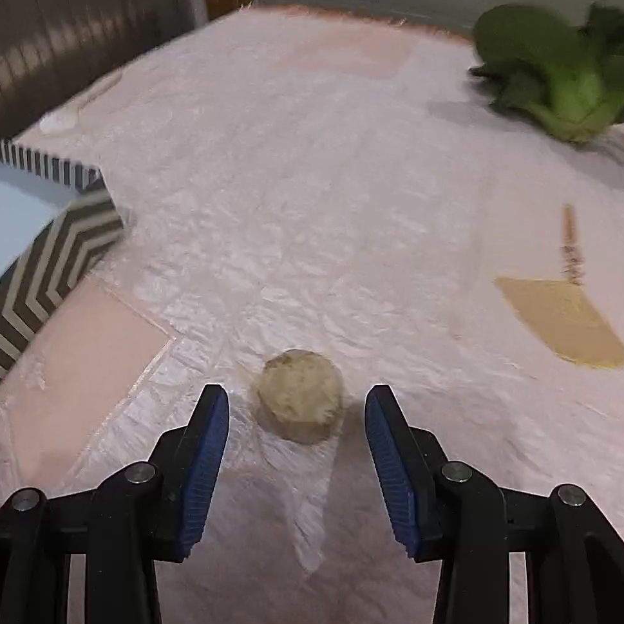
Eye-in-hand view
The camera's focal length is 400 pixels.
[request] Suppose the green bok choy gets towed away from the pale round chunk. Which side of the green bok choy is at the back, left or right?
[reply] Left
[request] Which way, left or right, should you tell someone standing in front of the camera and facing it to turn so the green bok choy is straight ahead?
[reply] Left
